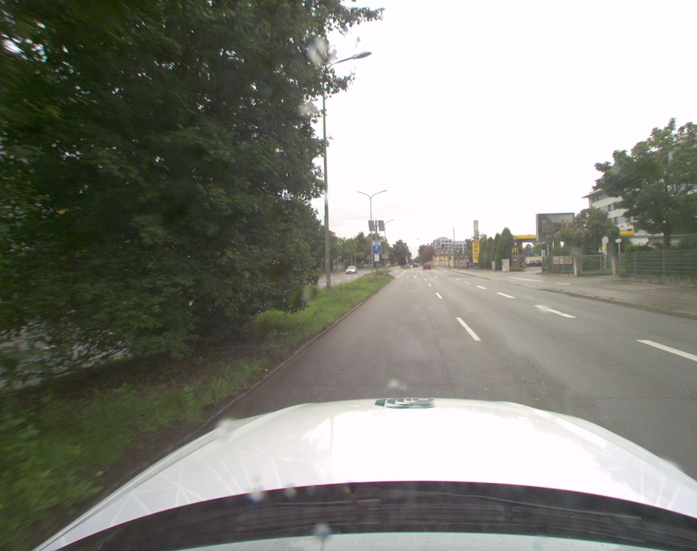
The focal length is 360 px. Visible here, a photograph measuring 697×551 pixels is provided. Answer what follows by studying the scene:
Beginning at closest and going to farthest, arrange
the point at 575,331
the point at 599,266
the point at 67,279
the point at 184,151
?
1. the point at 67,279
2. the point at 184,151
3. the point at 575,331
4. the point at 599,266

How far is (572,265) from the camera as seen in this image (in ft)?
95.8

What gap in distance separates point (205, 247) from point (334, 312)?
17.9ft

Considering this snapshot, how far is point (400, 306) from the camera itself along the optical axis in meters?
13.2

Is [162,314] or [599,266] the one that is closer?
[162,314]

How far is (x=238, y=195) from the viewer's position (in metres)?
4.81

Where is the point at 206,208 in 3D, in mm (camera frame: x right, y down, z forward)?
(-1783, -863, 4962)

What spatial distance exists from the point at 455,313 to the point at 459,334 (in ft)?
12.0

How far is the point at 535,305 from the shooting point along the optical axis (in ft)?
41.6

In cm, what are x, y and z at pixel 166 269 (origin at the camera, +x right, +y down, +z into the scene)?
(-227, -9, 502)

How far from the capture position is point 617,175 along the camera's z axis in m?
16.5

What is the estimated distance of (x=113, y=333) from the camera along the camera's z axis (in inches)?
161

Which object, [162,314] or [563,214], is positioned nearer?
[162,314]

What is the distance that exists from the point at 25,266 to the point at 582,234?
35056 millimetres

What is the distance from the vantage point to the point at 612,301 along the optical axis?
12.6 meters

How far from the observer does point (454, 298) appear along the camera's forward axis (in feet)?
52.3

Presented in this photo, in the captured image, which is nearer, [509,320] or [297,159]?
[297,159]

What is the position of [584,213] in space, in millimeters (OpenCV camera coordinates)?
(21650, -5548, 30217)

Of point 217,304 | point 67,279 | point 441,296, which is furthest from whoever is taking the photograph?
point 441,296

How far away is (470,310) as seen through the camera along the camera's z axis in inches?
448

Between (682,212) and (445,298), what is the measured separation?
12.7 meters

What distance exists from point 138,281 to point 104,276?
1.28 feet

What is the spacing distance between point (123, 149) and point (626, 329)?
31.7 ft
